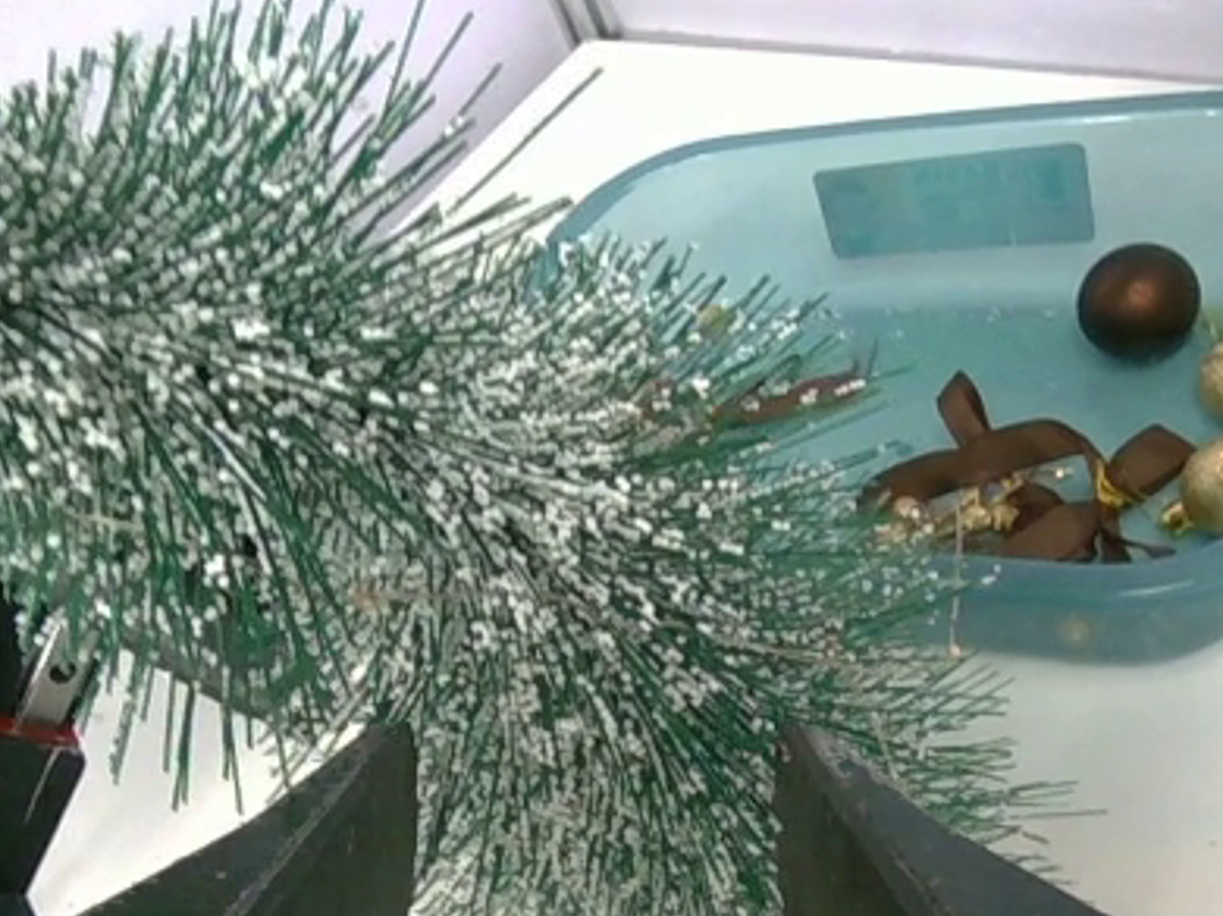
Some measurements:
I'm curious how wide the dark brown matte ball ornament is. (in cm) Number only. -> 4.6
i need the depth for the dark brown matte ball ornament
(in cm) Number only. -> 50.1
